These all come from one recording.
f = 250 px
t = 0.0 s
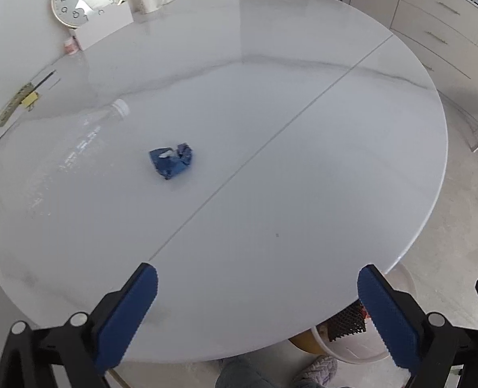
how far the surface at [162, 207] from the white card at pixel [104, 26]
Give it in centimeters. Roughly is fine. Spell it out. sixty-eight centimetres
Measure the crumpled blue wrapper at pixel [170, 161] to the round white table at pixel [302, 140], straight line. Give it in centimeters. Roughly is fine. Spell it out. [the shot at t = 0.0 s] eighteen centimetres
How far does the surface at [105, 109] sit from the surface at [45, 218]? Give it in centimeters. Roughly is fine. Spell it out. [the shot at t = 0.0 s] twenty-two centimetres
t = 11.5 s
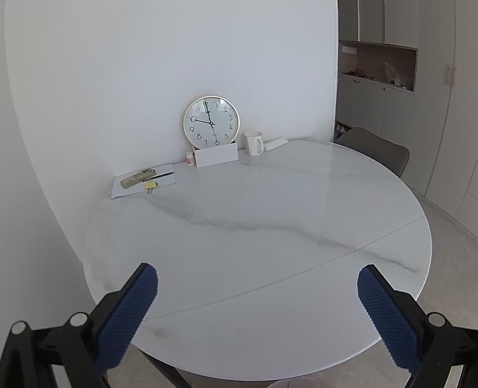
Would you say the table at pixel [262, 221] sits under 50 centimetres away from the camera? no
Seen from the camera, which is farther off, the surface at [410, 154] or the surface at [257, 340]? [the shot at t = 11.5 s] the surface at [410, 154]
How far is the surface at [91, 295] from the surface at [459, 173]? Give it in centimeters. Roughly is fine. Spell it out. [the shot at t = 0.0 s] one hundred eighty-four centimetres
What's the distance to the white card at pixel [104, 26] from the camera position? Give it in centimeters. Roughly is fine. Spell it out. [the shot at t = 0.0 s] fifty-five centimetres
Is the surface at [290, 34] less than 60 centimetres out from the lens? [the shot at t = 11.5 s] no
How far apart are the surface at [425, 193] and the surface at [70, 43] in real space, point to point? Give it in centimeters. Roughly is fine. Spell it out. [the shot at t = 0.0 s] ninety-five centimetres
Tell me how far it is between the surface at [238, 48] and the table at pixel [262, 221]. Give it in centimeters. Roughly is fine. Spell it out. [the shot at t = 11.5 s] seventy-five centimetres
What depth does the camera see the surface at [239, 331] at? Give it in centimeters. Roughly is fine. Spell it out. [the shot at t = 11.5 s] forty-seven centimetres
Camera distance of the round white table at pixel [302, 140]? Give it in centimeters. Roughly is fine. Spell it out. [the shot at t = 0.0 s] thirty-three centimetres
